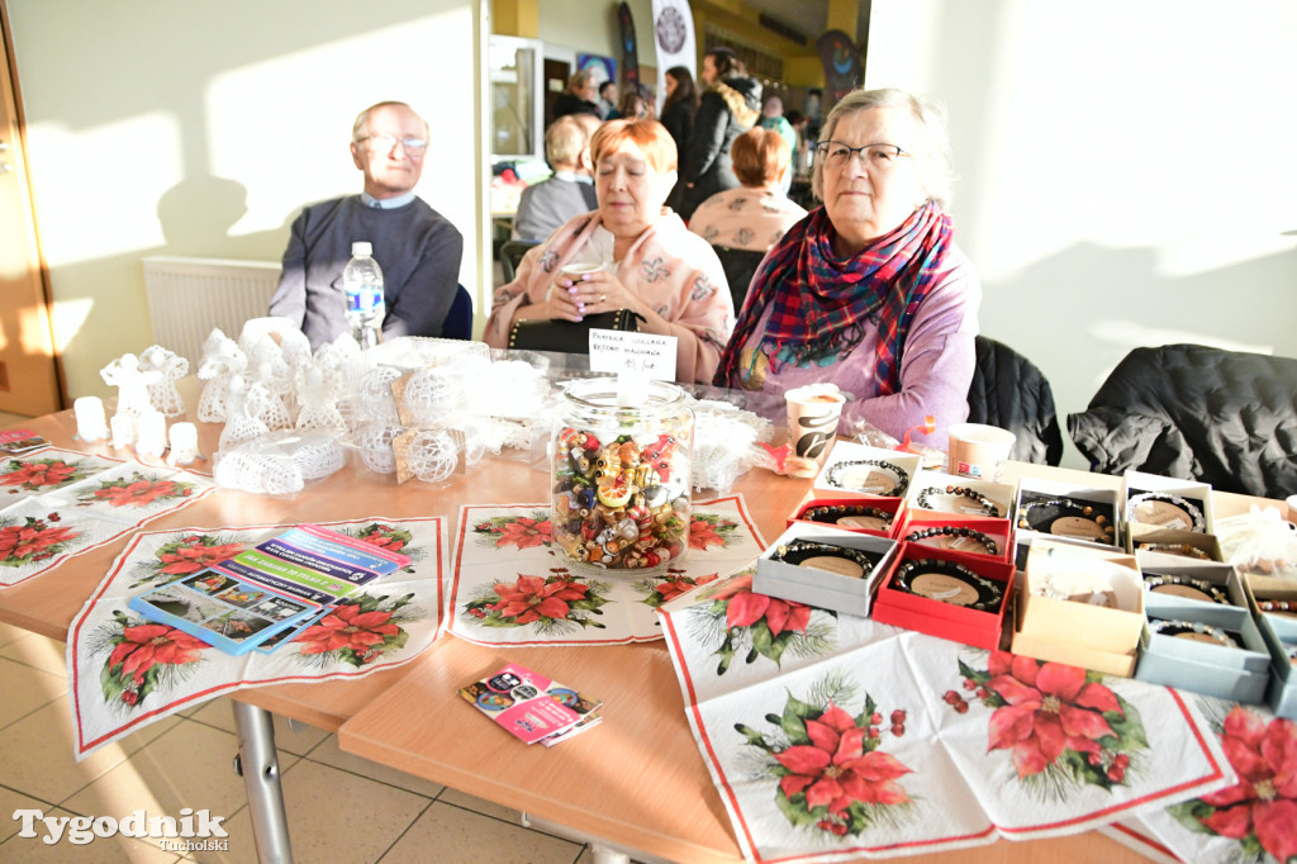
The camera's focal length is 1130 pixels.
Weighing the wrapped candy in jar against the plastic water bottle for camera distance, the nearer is the wrapped candy in jar.
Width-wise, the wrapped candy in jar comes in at 18 centimeters.
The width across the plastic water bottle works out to 8 centimeters.
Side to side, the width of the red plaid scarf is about 54 centimeters.
